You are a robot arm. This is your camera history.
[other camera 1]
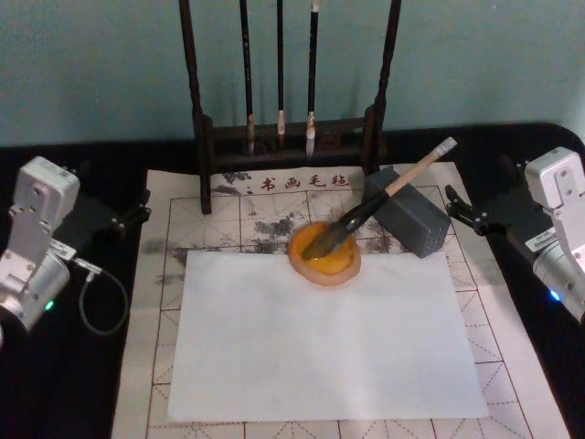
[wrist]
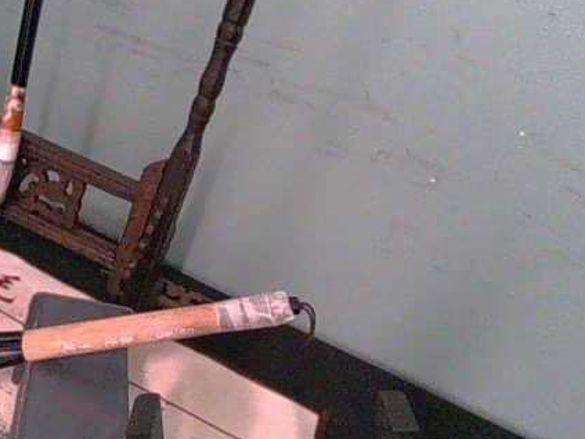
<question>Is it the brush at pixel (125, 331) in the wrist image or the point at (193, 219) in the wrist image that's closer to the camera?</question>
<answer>The brush at pixel (125, 331) in the wrist image sits closer.</answer>
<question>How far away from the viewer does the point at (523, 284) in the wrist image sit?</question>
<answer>Around 16.0in.</answer>
